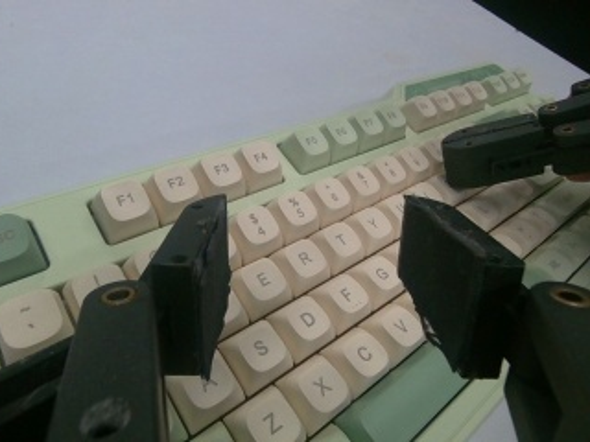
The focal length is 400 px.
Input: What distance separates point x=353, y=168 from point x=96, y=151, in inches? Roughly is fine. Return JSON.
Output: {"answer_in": 5}
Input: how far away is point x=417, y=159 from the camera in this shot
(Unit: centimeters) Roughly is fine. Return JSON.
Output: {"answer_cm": 20}
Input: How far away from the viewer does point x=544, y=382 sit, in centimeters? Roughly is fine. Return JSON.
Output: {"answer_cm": 6}
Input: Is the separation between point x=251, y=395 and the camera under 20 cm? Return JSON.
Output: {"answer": true}
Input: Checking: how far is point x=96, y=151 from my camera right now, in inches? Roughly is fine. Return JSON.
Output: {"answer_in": 8}
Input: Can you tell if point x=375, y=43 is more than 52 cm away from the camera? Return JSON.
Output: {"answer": false}
